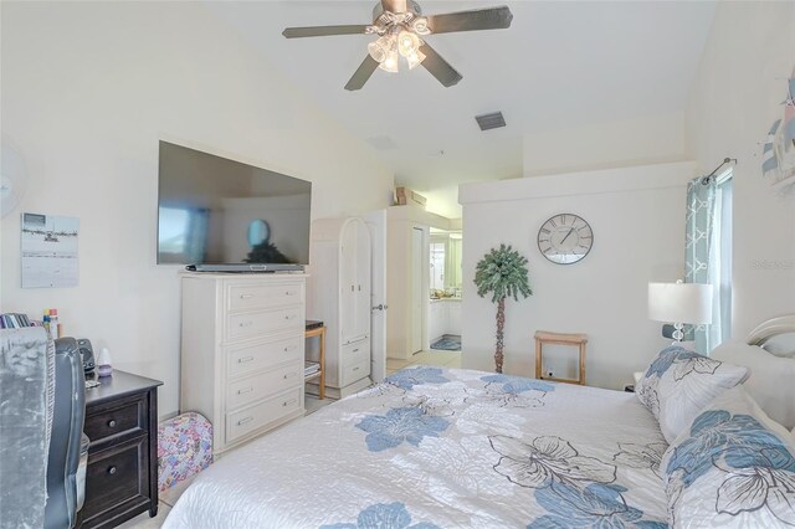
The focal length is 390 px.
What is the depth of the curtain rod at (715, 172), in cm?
255.5
